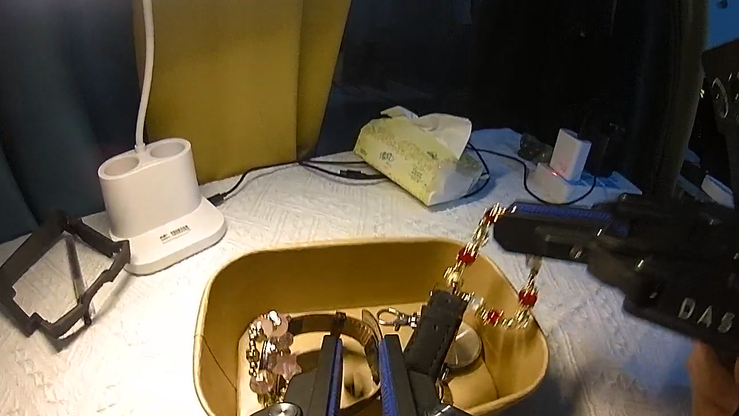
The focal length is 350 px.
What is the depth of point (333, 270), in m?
0.208
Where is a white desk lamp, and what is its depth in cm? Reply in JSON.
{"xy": [160, 205], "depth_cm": 26.3}
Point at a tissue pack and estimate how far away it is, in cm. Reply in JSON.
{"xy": [414, 154], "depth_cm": 32.8}
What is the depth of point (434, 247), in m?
0.214
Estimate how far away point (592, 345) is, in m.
0.216
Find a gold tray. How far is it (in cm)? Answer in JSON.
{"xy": [228, 302], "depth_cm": 18.1}
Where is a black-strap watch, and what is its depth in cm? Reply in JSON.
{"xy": [440, 330], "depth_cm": 13.5}
